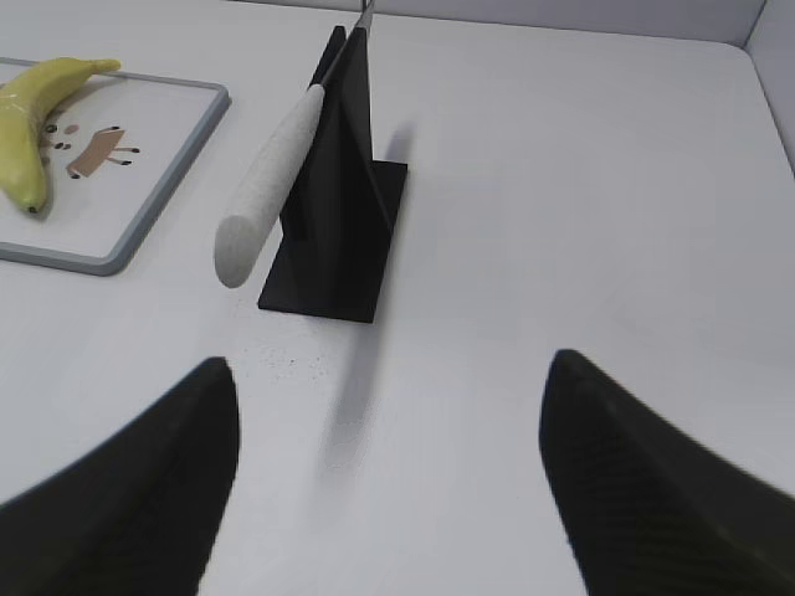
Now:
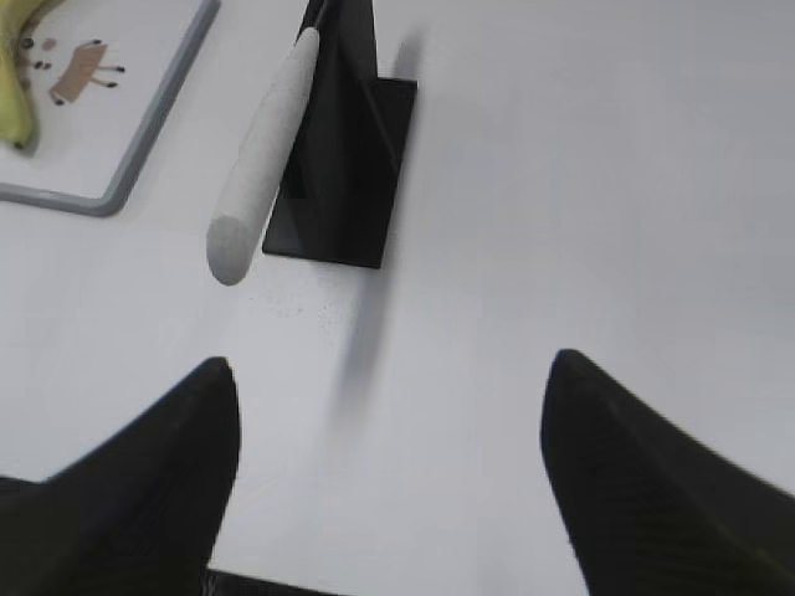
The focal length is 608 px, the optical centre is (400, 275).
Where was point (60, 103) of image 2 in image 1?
[75, 177]
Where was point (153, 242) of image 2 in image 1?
[151, 297]
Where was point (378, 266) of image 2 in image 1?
[370, 322]
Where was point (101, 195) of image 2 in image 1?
[105, 255]
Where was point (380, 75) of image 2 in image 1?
[374, 157]
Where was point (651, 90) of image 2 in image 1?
[623, 175]
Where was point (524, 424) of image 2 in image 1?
[520, 471]
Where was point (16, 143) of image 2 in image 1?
[31, 208]
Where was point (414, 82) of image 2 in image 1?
[405, 165]
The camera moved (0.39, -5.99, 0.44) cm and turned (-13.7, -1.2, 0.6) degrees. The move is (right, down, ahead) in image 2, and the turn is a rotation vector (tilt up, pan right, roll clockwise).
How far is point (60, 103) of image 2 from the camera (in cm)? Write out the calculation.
In image 1: (75, 177)
Lens distortion: small
With the camera's turn undone = (75, 177) rotated by (13.7, 1.2, -0.6) degrees = (67, 25)
Shift in y = 25 - 103 = -78 px
Pixels from centre = 25 - 275 = -250 px
Depth = (focal length * move down - pixels from centre * move ahead) / shift = (608 * (-5.99) - (-250) * 0.44) / (-78) = (-3641.92 - (-110)) / (-78) = -3531.92 / (-78) = 45.3 cm
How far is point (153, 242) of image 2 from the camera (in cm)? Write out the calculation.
In image 1: (151, 297)
Lens distortion: small
With the camera's turn undone = (151, 297) rotated by (13.7, 1.2, -0.6) degrees = (161, 153)
Shift in y = 153 - 242 = -89 px
Pixels from centre = 153 - 275 = -122 px
Depth = (focal length * move down - pixels from centre * move ahead) / shift = (608 * (-5.99) - (-122) * 0.44) / (-89) = (-3641.92 - (-53.68)) / (-89) = -3588.24 / (-89) = 40.3 cm
